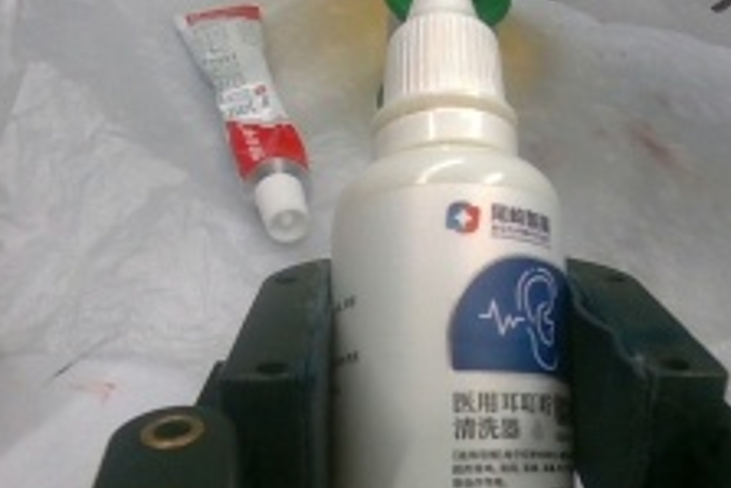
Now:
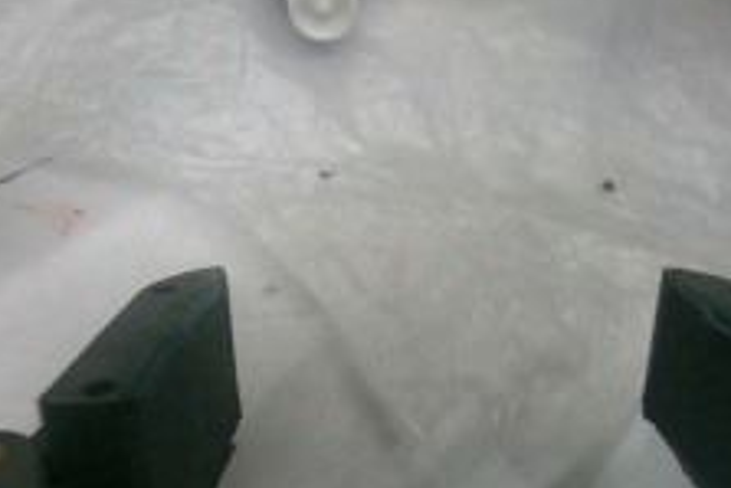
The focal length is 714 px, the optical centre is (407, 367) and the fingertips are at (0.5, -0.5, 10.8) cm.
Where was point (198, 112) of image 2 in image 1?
[182, 314]
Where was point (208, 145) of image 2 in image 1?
[191, 334]
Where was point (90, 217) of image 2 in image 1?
[120, 389]
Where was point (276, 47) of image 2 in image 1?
[231, 261]
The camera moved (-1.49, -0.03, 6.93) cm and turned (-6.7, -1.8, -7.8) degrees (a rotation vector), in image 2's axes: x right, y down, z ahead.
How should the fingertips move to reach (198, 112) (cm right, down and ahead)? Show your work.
In image 1: (182, 314)
Lens distortion: small
Corrected for the turn = (182, 314) rotated by (6.7, 1.8, 7.8) degrees = (218, 201)
Disparity in y = 201 − 112 = 89 px
Pixels from centre = 201 − 367 = -166 px
Depth = (focal length × move down − pixels from centre × move ahead) ÷ disparity = (714 × (-0.03) − (-166) × 6.93) ÷ 89 = (-21.42 − (-1150.38)) ÷ 89 = 1128.96 ÷ 89 = 12.7 cm
Right of the camera = (x − centre x) × depth ÷ focal length = (198 − 407) × 12.7 ÷ 714 = -3.7 cm
Down from the camera = (y − centre y) × depth ÷ focal length = (112 − 367) × 12.7 ÷ 714 = -4.5 cm
From the fingertips = (right, down, depth) − fingertips = (-3.7, -4.5, 12.7) − (0.5, -0.5, 10.8) = (-4.2, -4.0, 1.9) cm
Between the fingers? no
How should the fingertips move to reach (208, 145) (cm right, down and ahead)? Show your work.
In image 1: (191, 334)
Lens distortion: small
Corrected for the turn = (191, 334) rotated by (6.7, 1.8, 7.8) degrees = (224, 223)
Disparity in y = 223 − 145 = 78 px
Pixels from centre = 223 − 367 = -144 px
Depth = (focal length × move down − pixels from centre × move ahead) ÷ disparity = (714 × (-0.03) − (-144) × 6.93) ÷ 78 = (-21.42 − (-997.92)) ÷ 78 = 976.5 ÷ 78 = 12.5 cm
Right of the camera = (x − centre x) × depth ÷ focal length = (208 − 407) × 12.5 ÷ 714 = -3.5 cm
Down from the camera = (y − centre y) × depth ÷ focal length = (145 − 367) × 12.5 ÷ 714 = -3.9 cm
From the fingertips = (right, down, depth) − fingertips = (-3.5, -3.9, 12.5) − (0.5, -0.5, 10.8) = (-4.0, -3.4, 1.7) cm
Between the fingers? no
